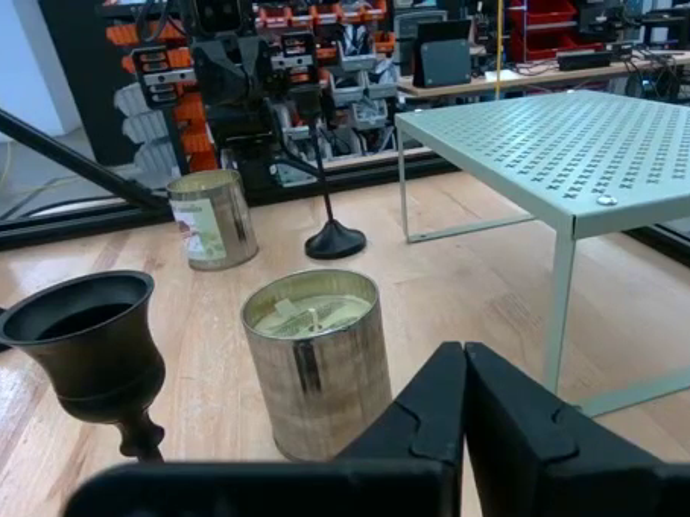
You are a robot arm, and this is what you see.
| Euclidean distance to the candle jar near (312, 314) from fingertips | 0.192m |
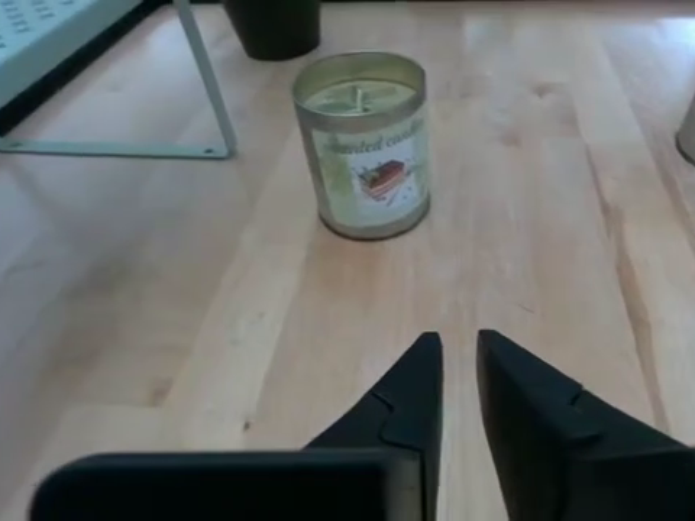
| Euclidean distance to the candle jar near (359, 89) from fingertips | 0.210m |
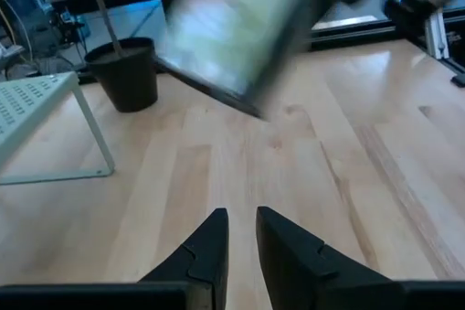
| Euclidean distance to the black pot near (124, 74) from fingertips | 0.433m |
